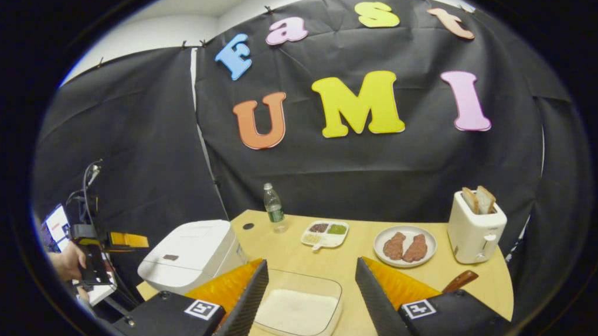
### The spot at pixel (x=158, y=110) is less than 200 cm from camera, true? Write 1 for yes and 0 for no.
1

### I want to know how far the spot at pixel (x=289, y=261) is from the spot at pixel (x=403, y=263).
approximately 33.8 cm

### Range to the spot at pixel (x=262, y=66)?
approximately 86.6 cm

### Is it the case that the spot at pixel (x=322, y=253) is closer to the camera than the spot at pixel (x=345, y=287)? Write 1 for yes and 0 for no.
0

### The spot at pixel (x=213, y=152) — depth?
approximately 104.0 cm

### Which is farther out, the spot at pixel (x=289, y=261) or the spot at pixel (x=403, y=263)?
the spot at pixel (x=289, y=261)

### If you measured straight from the spot at pixel (x=322, y=253) to the spot at pixel (x=213, y=152) with a ruler, what would you get?
approximately 88.2 cm

